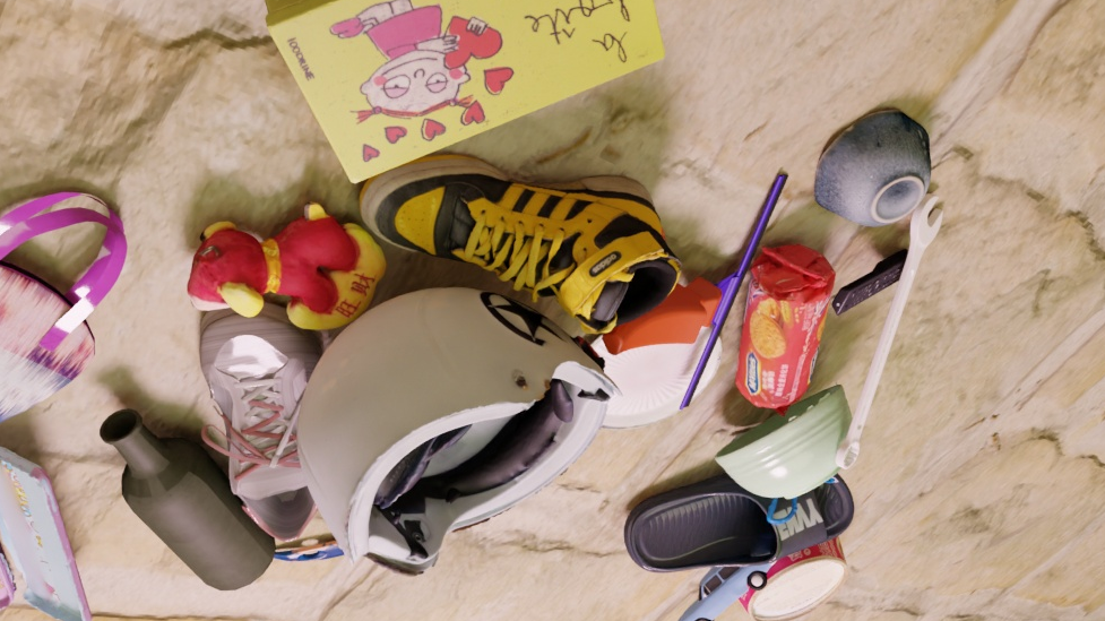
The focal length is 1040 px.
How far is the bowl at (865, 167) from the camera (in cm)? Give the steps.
Edges: (872, 110), (872, 227)
True span across the line of sight ≈ 10.1 cm
Span in the image = 227 − 110 = 117 px
Distance from the camera = focal length × true span / span in the image = 1040 × 10.1 / 117 = 89.8 cm
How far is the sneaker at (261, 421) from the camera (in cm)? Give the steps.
Edges: (273, 303), (273, 536)
True span across the line of sight ≈ 18.6 cm
Span in the image = 536 − 303 = 233 px
Distance from the camera = focal length × true span / span in the image = 1040 × 18.6 / 233 = 83.0 cm
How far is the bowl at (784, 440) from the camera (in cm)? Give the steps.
Edges: (724, 472), (847, 402)
True span across the line of sight ≈ 14.4 cm
Span in the image = √((847 − 724)² + (472 − 402)²) = 142 px
Distance from the camera = focal length × true span / span in the image = 1040 × 14.4 / 142 = 105.5 cm
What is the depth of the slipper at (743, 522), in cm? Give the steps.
Edges: (624, 528), (853, 511)
True span across the line of sight ≈ 25.4 cm
Span in the image = √((853 − 624)² + (528 − 511)²) = 230 px
Distance from the camera = focal length × true span / span in the image = 1040 × 25.4 / 230 = 114.9 cm
